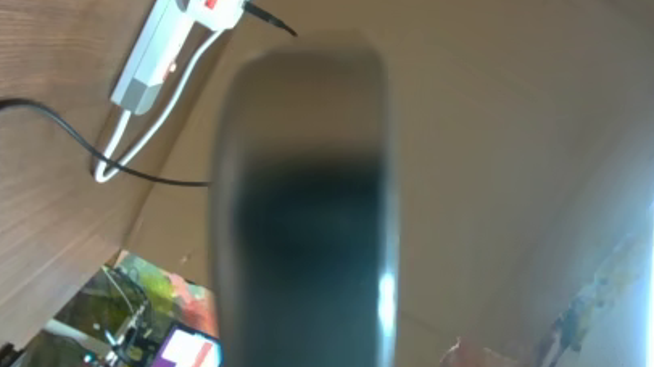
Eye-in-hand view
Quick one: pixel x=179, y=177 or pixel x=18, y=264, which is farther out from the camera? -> pixel x=179, y=177
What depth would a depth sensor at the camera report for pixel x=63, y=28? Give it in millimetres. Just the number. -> 312
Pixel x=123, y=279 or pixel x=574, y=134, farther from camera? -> pixel x=123, y=279
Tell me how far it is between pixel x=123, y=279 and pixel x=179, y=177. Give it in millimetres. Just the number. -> 1748
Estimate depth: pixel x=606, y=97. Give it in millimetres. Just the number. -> 865
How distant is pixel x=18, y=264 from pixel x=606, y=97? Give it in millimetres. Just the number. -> 868
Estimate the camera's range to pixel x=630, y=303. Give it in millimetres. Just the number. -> 2690
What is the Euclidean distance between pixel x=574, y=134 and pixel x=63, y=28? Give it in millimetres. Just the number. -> 813
